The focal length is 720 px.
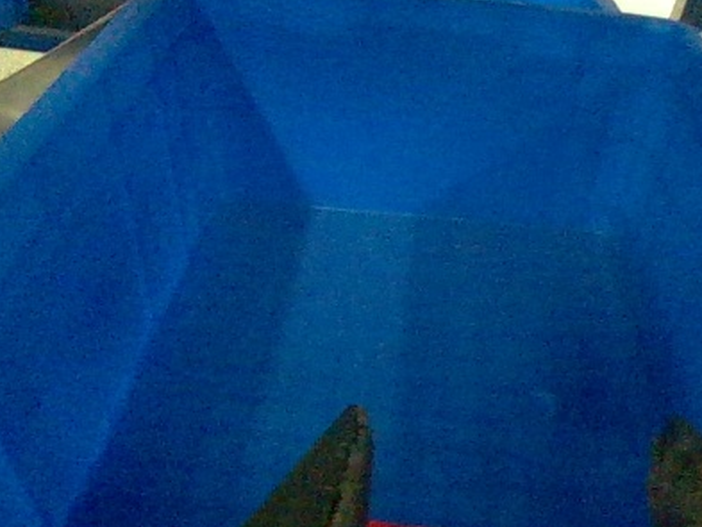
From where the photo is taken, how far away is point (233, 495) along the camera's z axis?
34.6cm

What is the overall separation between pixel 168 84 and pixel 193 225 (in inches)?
3.80

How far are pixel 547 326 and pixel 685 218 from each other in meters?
0.111

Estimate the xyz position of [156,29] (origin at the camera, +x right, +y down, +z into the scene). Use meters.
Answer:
(-0.101, -0.122, 0.394)

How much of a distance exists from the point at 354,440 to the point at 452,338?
1.171ft

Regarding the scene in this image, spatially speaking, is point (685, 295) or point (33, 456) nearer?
point (33, 456)

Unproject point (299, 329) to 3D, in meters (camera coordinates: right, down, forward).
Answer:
(-0.031, 0.041, 0.442)

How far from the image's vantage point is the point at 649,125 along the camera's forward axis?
0.440 metres

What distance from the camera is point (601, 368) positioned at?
41.7 cm

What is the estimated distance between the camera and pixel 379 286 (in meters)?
0.474

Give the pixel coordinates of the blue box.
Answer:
(447, 161)

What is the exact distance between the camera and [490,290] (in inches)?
18.63

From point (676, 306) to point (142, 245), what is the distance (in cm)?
29.0

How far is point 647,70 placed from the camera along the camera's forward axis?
0.436 metres

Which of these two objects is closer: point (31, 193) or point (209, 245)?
point (31, 193)

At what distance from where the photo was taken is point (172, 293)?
445mm

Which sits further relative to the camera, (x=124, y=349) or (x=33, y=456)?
(x=124, y=349)

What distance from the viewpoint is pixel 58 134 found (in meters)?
0.300
